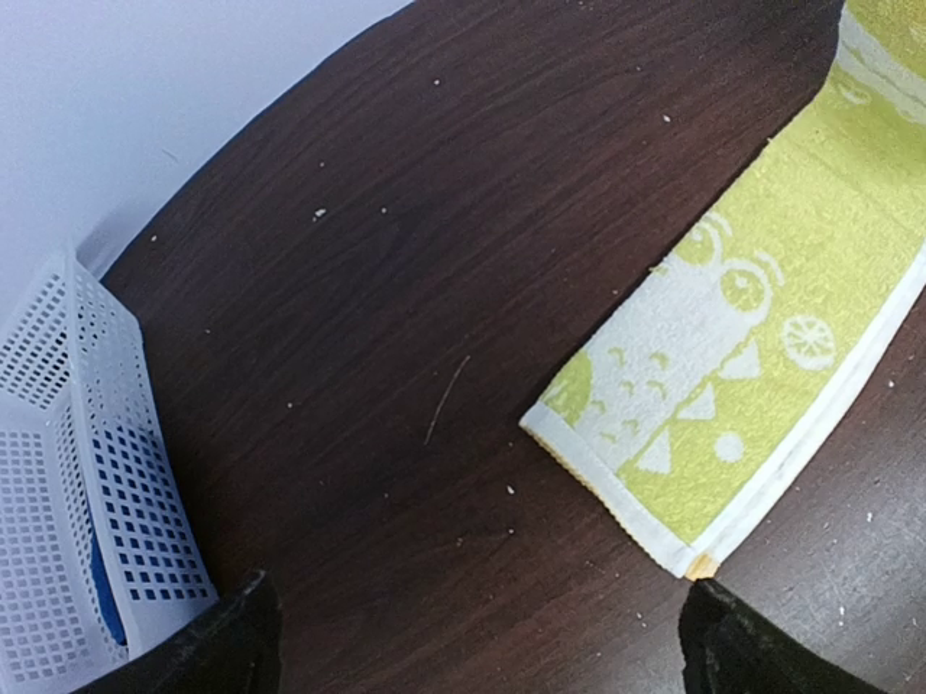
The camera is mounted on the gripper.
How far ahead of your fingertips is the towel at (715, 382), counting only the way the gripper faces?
about 5 inches
